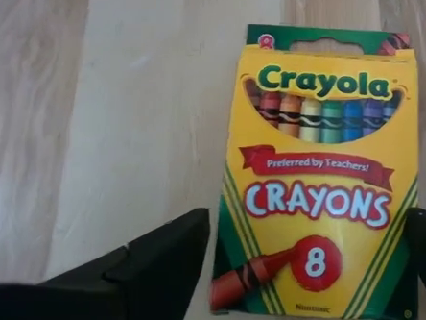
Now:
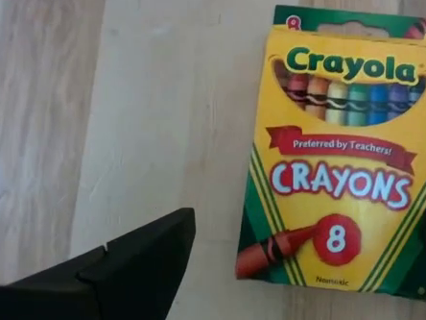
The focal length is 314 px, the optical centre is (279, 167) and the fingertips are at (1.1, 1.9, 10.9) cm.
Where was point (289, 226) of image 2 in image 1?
[265, 251]
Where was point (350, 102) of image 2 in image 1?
[324, 119]
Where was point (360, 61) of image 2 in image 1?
[333, 77]
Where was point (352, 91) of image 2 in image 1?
[326, 108]
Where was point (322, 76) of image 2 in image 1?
[295, 94]
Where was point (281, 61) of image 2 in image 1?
[253, 80]
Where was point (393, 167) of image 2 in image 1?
[371, 184]
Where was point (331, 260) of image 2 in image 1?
[311, 286]
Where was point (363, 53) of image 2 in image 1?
[335, 70]
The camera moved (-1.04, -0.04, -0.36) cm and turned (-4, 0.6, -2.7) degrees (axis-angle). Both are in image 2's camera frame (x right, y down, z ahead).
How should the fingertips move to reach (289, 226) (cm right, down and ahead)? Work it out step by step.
Same point in image 1: (265, 251)
Lens distortion: small
With the camera's turn undone = (265, 251) rotated by (4, -0.6, 2.7) degrees = (259, 227)
Parallax in x = 259 - 289 = -30 px
Pixels from centre = 259 - 279 = -20 px
Depth = (focal length * move right - pixels from centre * move ahead) / parallax = (314 * (-1.04) - (-20) * (-0.36)) / (-30) = (-326.56 - 7.2) / (-30) = -333.76 / (-30) = 11.1 cm
Right of the camera = (x - centre x) * depth / focal length = (289 - 279) * 11.1 / 314 = 0.4 cm
Down from the camera = (y - centre y) * depth / focal length = (226 - 167) * 11.1 / 314 = 2.1 cm
From the fingertips = (right, down, depth) - fingertips = (0.4, 2.1, 11.1) - (1.1, 1.9, 10.9) = (-0.7, 0.2, 0.2) cm
Between the fingers? yes
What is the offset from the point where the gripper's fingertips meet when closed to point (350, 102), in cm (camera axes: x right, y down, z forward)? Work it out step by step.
Same point in image 1: (324, 119)
Lens distortion: small
With the camera's turn undone = (324, 119) rotated by (4, -0.6, 2.7) degrees = (324, 99)
Parallax in x = 324 - 350 = -26 px
Pixels from centre = 324 - 279 = 45 px
Depth = (focal length * move right - pixels from centre * move ahead) / parallax = (314 * (-1.04) - 45 * (-0.36)) / (-26) = (-326.56 - (-16.2)) / (-26) = -310.36 / (-26) = 11.9 cm
Right of the camera = (x - centre x) * depth / focal length = (350 - 279) * 11.9 / 314 = 2.7 cm
Down from the camera = (y - centre y) * depth / focal length = (102 - 167) * 11.9 / 314 = -2.5 cm
From the fingertips = (right, down, depth) - fingertips = (2.7, -2.5, 11.9) - (1.1, 1.9, 10.9) = (1.6, -4.4, 1.0) cm
Between the fingers? no
